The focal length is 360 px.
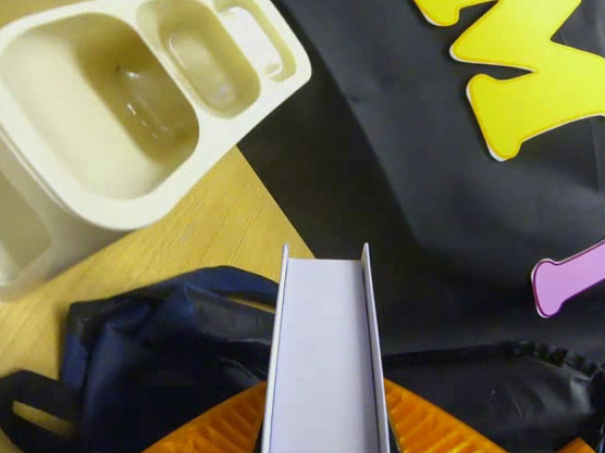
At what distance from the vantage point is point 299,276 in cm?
15.7

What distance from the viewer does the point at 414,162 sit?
1.530ft

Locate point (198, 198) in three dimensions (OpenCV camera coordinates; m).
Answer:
(-0.118, -0.037, 0.378)

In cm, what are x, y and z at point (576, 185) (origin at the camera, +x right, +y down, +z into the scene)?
(44.2, -8.5, 42.8)

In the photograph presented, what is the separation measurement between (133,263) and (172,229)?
0.070 metres

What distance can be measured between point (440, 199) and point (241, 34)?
398 mm

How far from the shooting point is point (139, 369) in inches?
6.99

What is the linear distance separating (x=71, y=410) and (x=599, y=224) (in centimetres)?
73.5

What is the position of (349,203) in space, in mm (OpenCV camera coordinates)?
(71, -39, 516)

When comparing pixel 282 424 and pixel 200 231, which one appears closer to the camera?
pixel 282 424

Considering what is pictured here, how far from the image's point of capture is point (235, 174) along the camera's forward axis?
46.7 cm

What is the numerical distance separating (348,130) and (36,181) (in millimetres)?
414

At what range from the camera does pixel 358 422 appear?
9.5cm

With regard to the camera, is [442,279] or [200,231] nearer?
[200,231]

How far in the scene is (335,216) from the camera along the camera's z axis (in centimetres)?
53.6

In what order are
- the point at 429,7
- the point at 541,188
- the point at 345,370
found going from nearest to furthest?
the point at 345,370 < the point at 429,7 < the point at 541,188

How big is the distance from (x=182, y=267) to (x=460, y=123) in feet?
1.349

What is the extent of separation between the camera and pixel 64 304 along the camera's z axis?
18.5 cm

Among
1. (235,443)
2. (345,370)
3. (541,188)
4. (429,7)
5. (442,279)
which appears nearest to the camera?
(235,443)

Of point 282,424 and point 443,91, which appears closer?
point 282,424

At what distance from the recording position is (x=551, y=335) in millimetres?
523

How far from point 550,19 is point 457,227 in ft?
1.369

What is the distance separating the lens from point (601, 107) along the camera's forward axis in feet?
1.168
